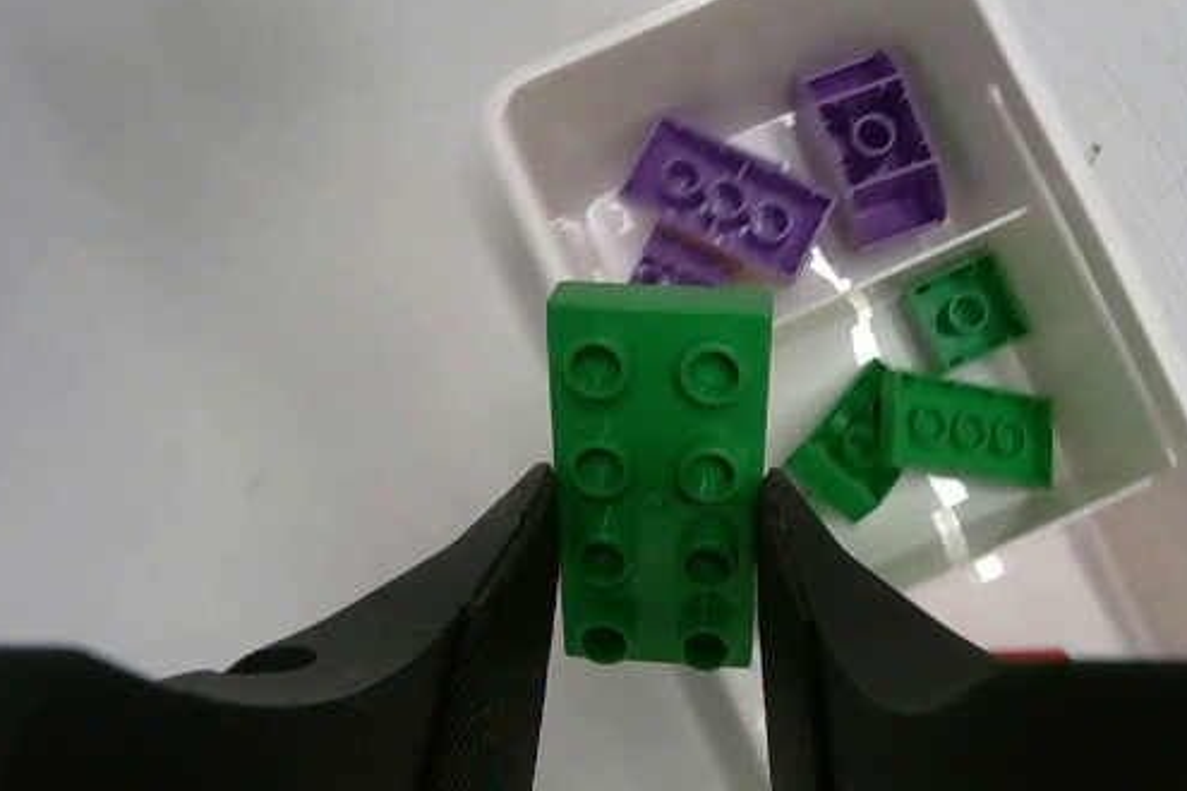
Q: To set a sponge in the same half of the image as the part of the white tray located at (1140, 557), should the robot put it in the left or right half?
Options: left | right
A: right
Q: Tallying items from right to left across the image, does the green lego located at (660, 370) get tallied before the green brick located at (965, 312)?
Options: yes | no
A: no
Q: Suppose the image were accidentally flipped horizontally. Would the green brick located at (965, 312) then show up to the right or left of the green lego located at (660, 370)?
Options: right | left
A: left
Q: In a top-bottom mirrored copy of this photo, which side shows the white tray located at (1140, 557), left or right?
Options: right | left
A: right
